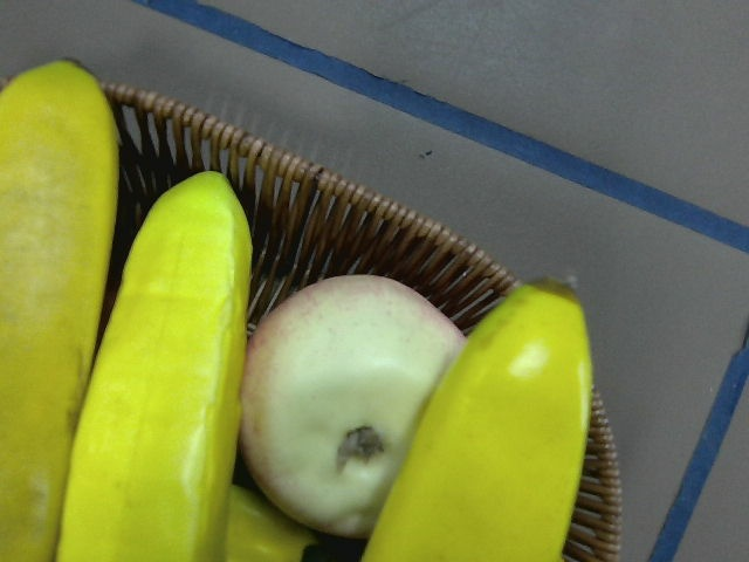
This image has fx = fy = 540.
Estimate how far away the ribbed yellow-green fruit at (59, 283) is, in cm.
14.5
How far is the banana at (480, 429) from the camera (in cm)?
12.6
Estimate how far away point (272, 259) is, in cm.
20.7
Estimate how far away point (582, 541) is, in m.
0.193
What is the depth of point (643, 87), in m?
0.225
